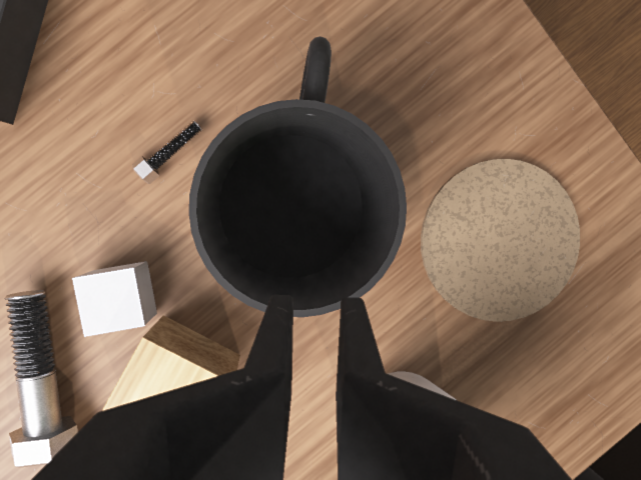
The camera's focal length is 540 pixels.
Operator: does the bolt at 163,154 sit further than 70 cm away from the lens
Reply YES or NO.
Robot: NO
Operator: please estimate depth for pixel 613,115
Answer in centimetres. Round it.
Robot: Estimated at 109 cm.
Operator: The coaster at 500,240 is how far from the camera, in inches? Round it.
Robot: Roughly 13 in from the viewpoint.
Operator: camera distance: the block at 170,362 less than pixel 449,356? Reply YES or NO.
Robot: YES
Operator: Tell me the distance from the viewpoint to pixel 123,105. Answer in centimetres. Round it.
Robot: About 30 cm from the camera.
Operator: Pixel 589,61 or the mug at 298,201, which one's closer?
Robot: It looks like the mug at 298,201 is nearer.
